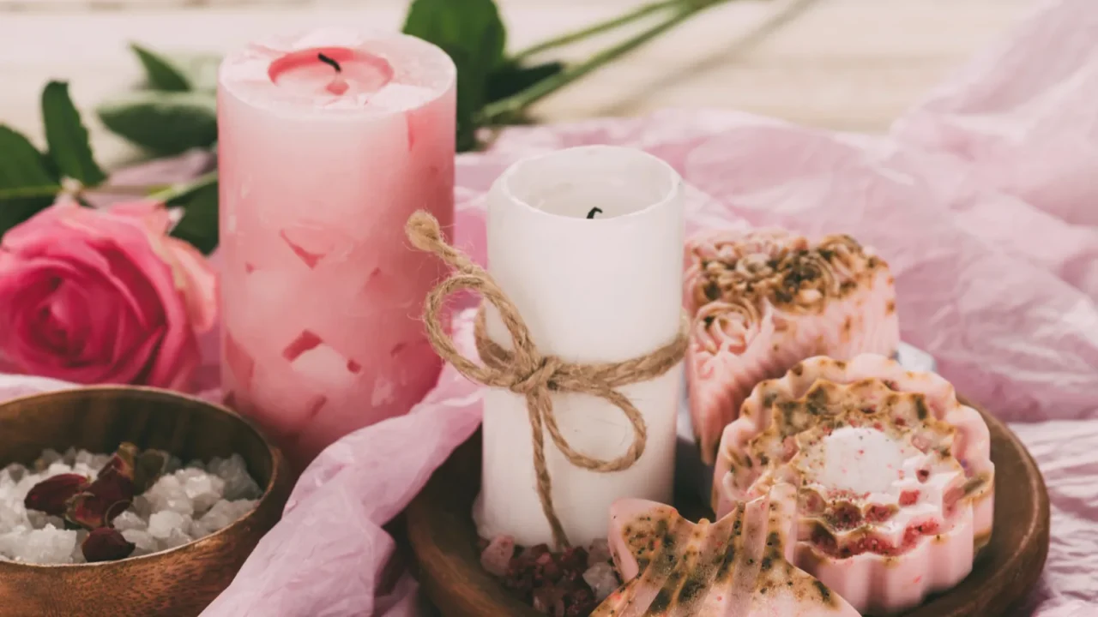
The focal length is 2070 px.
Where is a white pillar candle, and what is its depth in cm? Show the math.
Location: (583, 324)
Endpoints: (550, 542), (600, 146)
Span in pixels = sqrt((600 - 550)^2 + (542 - 146)^2) = 399 px
Actual span ≈ 11.9 cm
Depth = focal length * actual span / span in pixels = 2070 * 11.9 / 399 = 61.7 cm
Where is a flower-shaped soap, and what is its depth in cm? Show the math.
Location: (866, 476)
Endpoints: (750, 398), (979, 549)
Span in pixels = sqrt((979 - 750)^2 + (549 - 398)^2) = 274 px
Actual span ≈ 8.2 cm
Depth = focal length * actual span / span in pixels = 2070 * 8.2 / 274 = 61.9 cm
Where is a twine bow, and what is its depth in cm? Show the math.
Location: (533, 367)
Endpoints: (405, 229), (636, 459)
Span in pixels = sqrt((636 - 405)^2 + (459 - 229)^2) = 326 px
Actual span ≈ 9.6 cm
Depth = focal length * actual span / span in pixels = 2070 * 9.6 / 326 = 61.0 cm
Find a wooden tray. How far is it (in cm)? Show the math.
Location: (969, 598)
Endpoints: (412, 542), (1044, 537)
Span in pixels = sqrt((1044 - 412)^2 + (542 - 537)^2) = 632 px
Actual span ≈ 19.1 cm
Depth = focal length * actual span / span in pixels = 2070 * 19.1 / 632 = 62.6 cm
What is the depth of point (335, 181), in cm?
64.0
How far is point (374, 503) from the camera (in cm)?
65.3
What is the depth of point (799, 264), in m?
0.683
